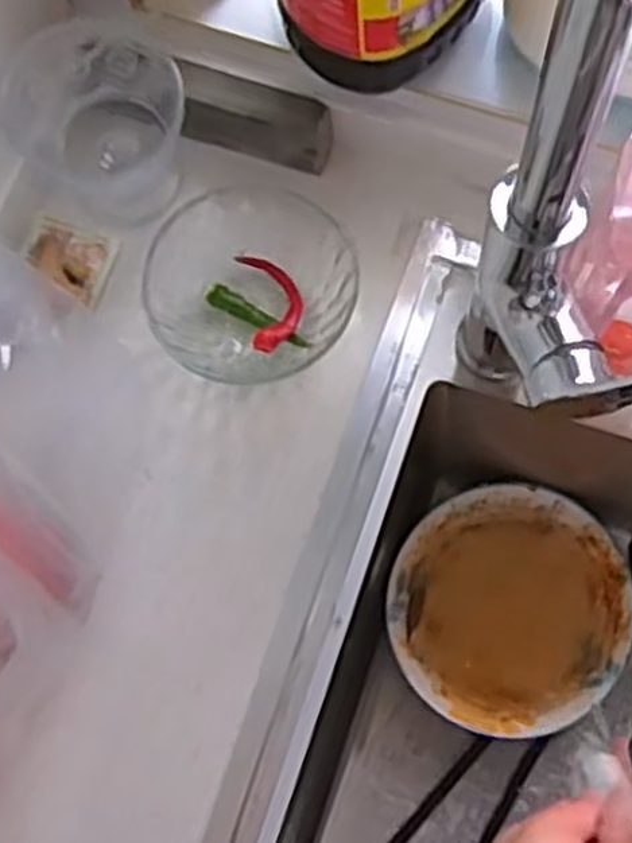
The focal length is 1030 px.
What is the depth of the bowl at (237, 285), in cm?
60.8
